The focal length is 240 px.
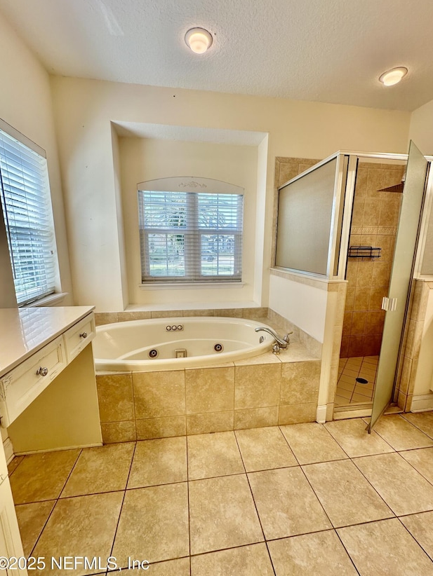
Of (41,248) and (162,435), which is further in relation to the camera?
(41,248)

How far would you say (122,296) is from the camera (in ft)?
7.80

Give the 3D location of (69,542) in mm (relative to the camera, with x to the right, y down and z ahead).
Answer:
(-621, 1079, 1005)

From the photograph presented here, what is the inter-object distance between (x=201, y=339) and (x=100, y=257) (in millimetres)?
1246

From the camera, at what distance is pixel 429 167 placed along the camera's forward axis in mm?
1593

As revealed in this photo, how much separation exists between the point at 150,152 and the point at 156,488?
273 cm

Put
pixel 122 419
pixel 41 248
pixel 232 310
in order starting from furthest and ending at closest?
pixel 232 310 > pixel 41 248 > pixel 122 419

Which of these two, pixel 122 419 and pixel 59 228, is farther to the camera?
pixel 59 228

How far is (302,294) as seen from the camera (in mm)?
1895

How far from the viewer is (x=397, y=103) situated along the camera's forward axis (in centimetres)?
227

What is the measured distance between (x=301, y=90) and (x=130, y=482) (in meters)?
3.13

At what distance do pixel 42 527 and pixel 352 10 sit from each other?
3.12m

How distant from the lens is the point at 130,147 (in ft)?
7.97

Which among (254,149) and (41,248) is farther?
(254,149)

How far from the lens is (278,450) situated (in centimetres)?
147

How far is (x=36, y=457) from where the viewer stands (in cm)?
142

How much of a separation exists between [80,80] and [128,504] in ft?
9.85

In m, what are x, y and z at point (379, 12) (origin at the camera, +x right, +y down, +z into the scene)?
(0.95, -1.61, 1.42)

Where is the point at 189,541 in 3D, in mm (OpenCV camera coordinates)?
(-116, 1082, 1005)

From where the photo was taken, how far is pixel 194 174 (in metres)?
2.54

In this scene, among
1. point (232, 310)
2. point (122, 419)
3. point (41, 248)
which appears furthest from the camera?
point (232, 310)

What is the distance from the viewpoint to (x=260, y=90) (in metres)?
2.13

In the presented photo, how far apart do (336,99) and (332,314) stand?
2052 mm
